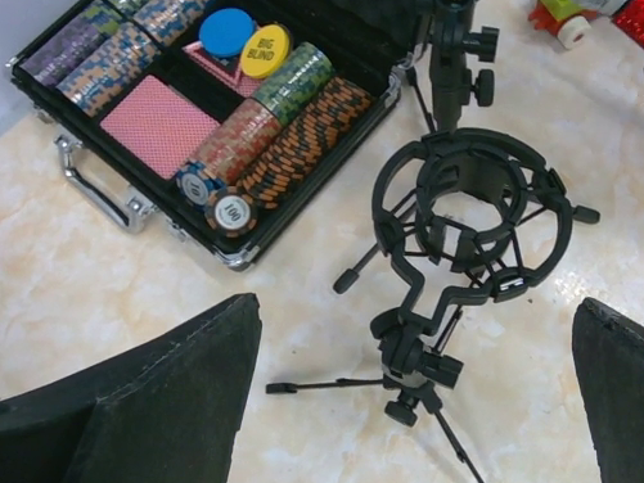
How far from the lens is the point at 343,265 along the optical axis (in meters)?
0.452

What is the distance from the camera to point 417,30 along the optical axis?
421mm

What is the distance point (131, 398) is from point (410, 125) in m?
0.422

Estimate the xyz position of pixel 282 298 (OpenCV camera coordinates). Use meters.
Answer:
(-0.030, 0.046, 0.454)

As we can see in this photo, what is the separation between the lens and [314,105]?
45.8cm

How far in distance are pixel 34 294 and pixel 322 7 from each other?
1.125ft

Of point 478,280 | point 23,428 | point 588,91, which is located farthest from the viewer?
point 588,91

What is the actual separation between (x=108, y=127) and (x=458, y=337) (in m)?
0.348

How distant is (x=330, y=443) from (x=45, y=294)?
0.888 feet

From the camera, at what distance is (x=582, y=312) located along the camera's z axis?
13.2 centimetres

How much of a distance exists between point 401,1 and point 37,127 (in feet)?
1.168

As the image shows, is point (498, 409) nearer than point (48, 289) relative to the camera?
Yes

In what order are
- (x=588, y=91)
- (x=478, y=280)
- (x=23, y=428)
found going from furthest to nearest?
(x=588, y=91)
(x=478, y=280)
(x=23, y=428)

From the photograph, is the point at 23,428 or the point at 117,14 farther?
the point at 117,14

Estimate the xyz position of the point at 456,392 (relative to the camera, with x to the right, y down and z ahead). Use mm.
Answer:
(100, 112, 401)

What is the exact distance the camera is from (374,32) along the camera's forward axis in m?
0.464

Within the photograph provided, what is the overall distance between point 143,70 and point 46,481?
501 mm

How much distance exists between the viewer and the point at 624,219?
1.355ft

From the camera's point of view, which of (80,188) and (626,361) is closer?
(626,361)

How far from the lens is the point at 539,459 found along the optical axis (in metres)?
0.375

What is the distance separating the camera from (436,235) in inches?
9.91

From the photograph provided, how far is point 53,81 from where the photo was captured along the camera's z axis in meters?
0.519

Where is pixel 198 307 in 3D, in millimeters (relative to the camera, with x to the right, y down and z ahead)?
(-97, 53, 467)
